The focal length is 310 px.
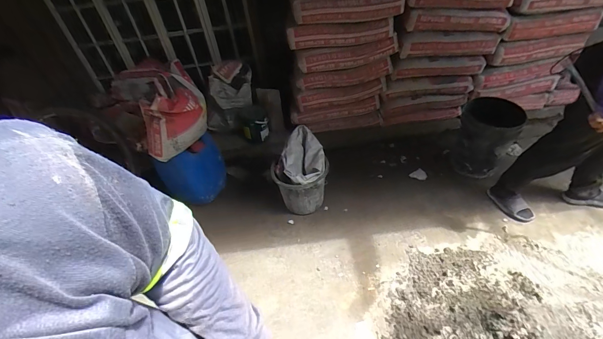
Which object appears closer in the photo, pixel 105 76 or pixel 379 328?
pixel 379 328

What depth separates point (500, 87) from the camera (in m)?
1.95

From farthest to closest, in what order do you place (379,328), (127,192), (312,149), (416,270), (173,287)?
(312,149) → (416,270) → (379,328) → (173,287) → (127,192)

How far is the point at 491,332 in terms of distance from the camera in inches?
40.66

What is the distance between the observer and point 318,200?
1702 mm

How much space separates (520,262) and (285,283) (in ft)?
3.46

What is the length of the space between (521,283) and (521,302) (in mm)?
156

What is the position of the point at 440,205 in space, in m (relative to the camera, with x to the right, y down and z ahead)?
(0.782, 0.205, 1.722)

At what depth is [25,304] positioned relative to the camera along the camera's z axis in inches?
5.69

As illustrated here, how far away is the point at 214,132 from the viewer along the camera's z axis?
6.668 ft

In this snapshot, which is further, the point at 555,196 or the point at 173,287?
the point at 555,196

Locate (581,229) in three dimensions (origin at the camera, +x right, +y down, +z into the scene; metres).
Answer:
(1.402, 0.302, 1.537)

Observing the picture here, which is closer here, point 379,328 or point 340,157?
point 379,328

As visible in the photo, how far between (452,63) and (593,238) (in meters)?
1.16

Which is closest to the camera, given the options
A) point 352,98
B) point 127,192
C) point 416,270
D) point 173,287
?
point 127,192

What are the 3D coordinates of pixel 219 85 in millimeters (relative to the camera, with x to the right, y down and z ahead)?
(-490, -503, 1835)

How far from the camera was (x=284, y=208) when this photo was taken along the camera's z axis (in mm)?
1745

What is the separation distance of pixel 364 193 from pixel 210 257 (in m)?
1.48

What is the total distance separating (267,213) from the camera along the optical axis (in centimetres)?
177.1

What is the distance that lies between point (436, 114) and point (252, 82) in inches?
48.13

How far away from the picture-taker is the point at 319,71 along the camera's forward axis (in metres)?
1.73

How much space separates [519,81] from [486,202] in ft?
2.85

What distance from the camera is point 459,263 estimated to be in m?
1.38
